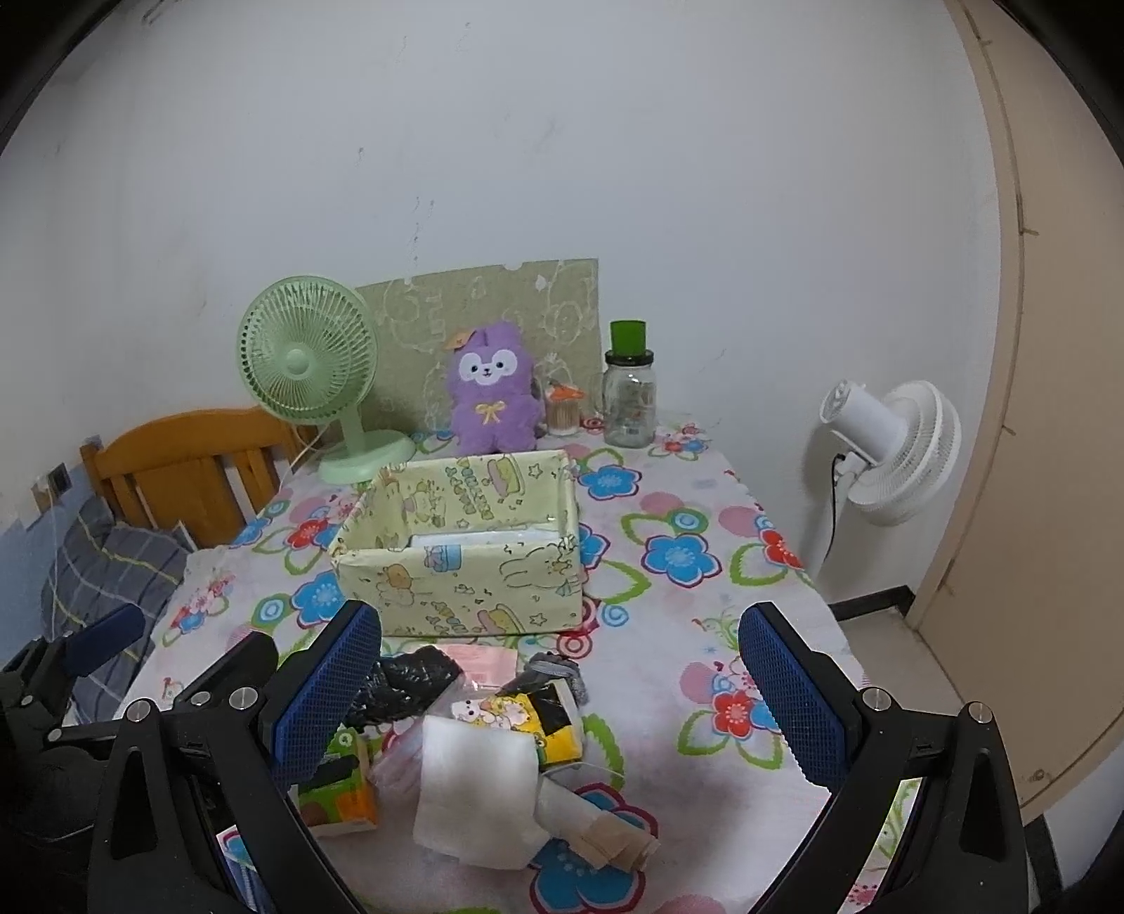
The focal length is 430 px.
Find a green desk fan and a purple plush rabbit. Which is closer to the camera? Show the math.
Green desk fan: at (306, 335), depth ≈ 46.3 cm
Purple plush rabbit: at (497, 414), depth ≈ 62.7 cm
Comparison: 46.3 < 62.7
Closer: green desk fan
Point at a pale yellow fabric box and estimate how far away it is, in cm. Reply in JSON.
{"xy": [466, 588], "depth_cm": 31.3}
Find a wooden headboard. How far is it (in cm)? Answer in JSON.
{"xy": [189, 474], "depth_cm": 75.7}
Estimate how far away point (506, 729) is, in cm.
23.1
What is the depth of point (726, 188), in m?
0.577
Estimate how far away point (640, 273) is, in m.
0.656
